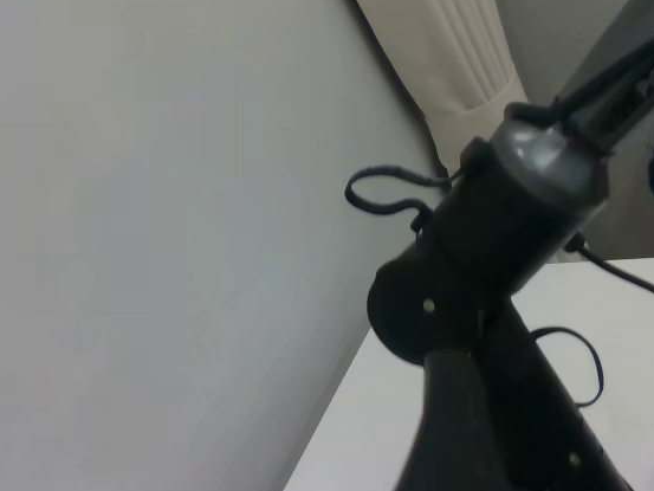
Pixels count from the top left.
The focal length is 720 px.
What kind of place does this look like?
It looks like an indoor room with plain pale walls and a curtain.
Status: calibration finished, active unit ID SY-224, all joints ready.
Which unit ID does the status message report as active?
SY-224
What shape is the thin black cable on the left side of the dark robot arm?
It bends into a curved loop.
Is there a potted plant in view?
No, there is no potted plant in view.
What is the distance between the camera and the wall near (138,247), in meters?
0.668 m.
